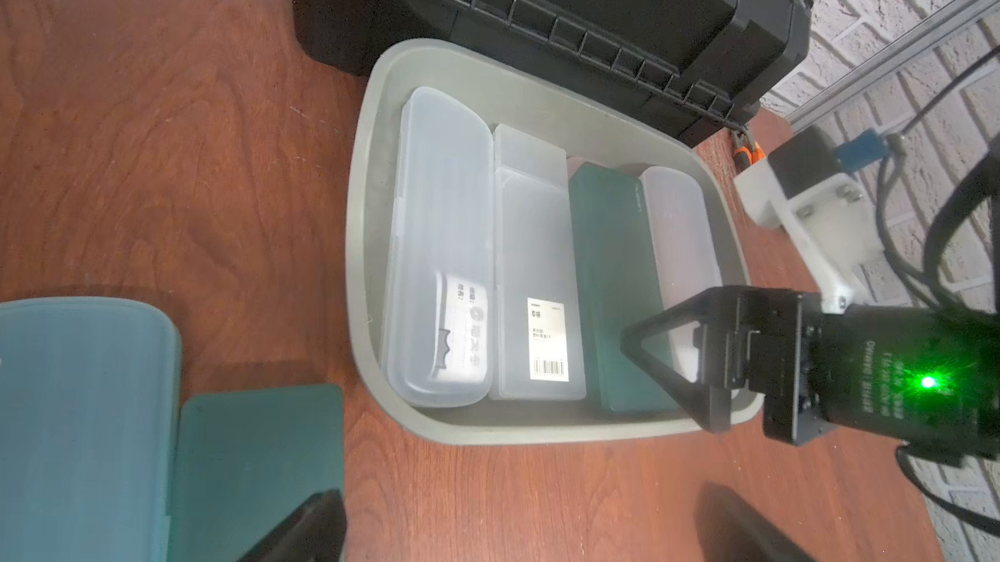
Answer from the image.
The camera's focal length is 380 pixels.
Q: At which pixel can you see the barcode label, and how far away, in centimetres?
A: (547, 341), 27.8 centimeters
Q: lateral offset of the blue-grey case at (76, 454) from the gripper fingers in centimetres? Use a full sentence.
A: The off-center distance of the blue-grey case at (76, 454) from the gripper centerline is 19.1 centimeters to the left.
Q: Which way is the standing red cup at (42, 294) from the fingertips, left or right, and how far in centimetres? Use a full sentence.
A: There isn't a standing red cup in this view.
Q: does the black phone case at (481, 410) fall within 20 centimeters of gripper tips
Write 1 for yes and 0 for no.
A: No black phone case in view, so I can't say.
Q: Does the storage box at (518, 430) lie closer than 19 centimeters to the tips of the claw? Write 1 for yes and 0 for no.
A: 1
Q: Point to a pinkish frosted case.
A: (677, 231)
